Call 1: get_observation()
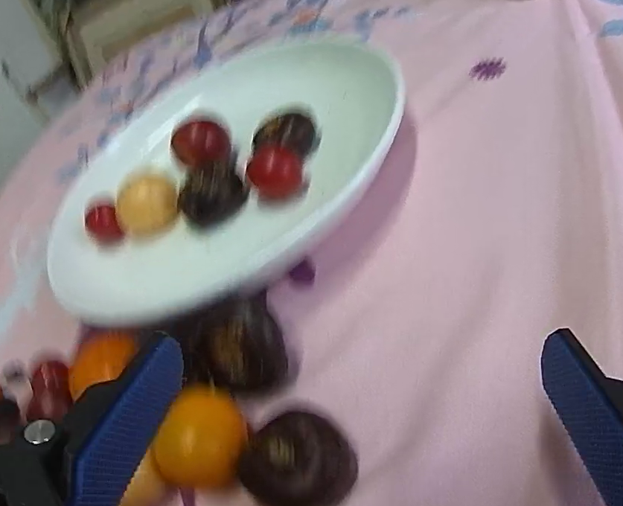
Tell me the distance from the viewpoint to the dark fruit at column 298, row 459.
approximately 5.7 in
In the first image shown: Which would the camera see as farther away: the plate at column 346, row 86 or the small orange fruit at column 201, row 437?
the plate
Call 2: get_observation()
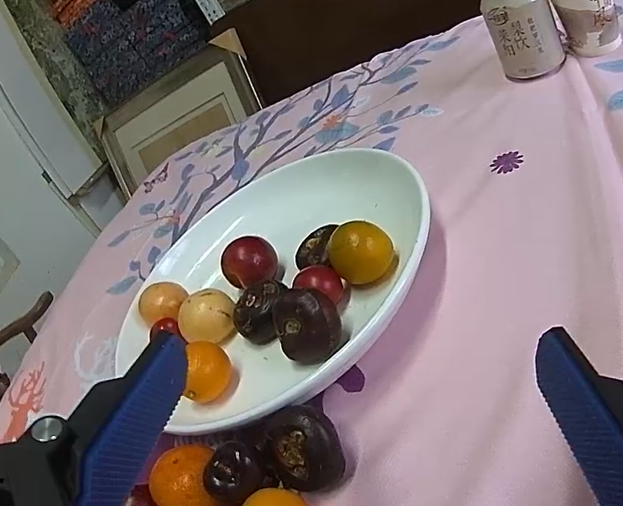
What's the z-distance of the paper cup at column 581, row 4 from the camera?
approximately 12.0 in
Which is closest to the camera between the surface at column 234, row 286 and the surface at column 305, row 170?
the surface at column 234, row 286
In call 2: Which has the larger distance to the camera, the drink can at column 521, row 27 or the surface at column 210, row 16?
the surface at column 210, row 16
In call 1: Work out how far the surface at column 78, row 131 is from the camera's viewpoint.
approximately 20.0 in
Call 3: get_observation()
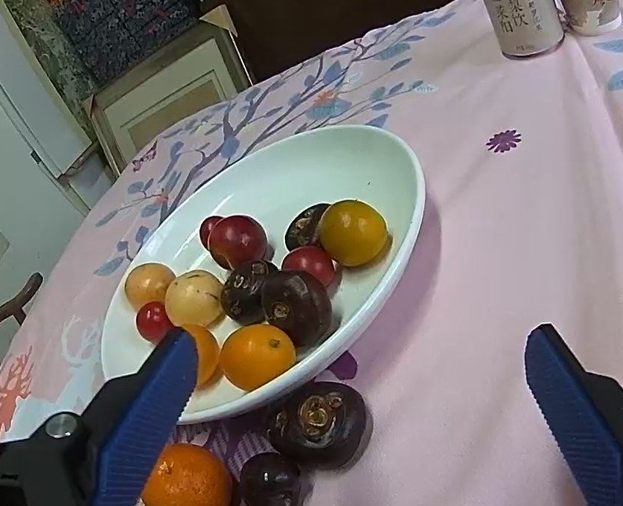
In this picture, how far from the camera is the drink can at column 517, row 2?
approximately 12.4 in
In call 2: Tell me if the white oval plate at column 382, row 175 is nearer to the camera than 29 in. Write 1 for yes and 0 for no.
1
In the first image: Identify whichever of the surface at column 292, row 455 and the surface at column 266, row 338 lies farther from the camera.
the surface at column 266, row 338
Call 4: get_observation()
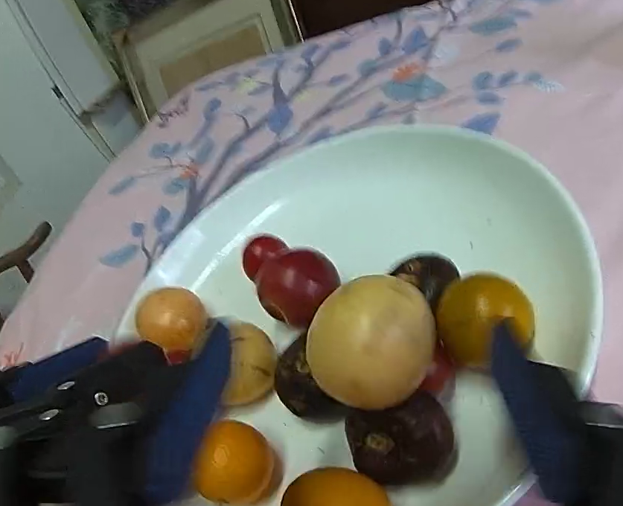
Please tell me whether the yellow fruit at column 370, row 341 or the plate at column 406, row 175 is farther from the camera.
the plate
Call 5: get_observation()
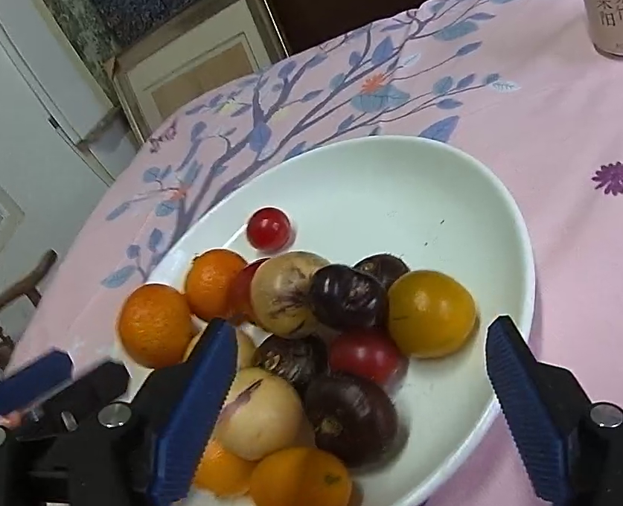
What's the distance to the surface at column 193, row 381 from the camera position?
approximately 3.7 in
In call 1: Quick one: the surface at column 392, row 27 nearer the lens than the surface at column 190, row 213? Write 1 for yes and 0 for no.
0
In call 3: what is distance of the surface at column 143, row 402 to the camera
approximately 3.5 in
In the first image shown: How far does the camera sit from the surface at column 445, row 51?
approximately 12.1 in
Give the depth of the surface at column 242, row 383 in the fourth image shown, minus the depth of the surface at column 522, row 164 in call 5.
-1.7 in
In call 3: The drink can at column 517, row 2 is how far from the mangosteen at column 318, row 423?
approximately 13.9 in
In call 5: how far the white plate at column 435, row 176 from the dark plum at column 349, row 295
approximately 4.2 in
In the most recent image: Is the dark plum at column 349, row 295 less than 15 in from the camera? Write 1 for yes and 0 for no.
1
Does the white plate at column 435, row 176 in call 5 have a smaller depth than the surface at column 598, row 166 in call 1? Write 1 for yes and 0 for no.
0
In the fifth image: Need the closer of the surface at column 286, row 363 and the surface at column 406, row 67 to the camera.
the surface at column 286, row 363
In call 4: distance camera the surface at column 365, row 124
approximately 14.0 in
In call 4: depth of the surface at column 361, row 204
approximately 10.8 in
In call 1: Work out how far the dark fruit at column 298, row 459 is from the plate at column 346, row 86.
approximately 9.4 in
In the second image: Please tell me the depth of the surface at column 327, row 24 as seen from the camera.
approximately 42.8 in
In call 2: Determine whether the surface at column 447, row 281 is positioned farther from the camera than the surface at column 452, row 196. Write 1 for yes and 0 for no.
0
